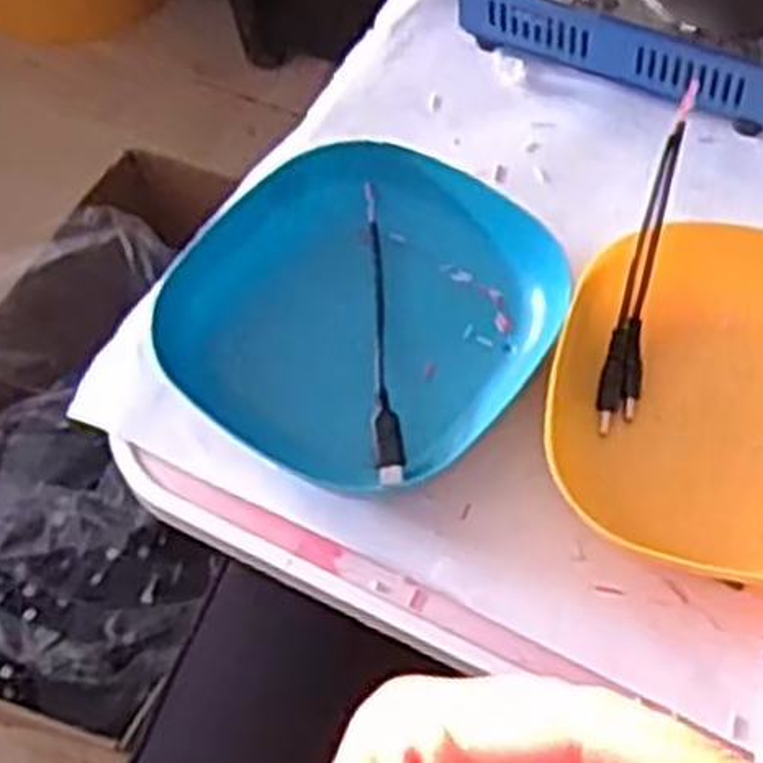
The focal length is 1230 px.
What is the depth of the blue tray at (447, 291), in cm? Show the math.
Edge pixels: (474, 177), (246, 445)
True size ≈ 13.7 cm
Size in the image = √((474 - 246)² + (445 - 177)²) = 352 px
Distance = focal length × true size / size in the image = 1230 × 13.7 / 352 = 47.9 cm
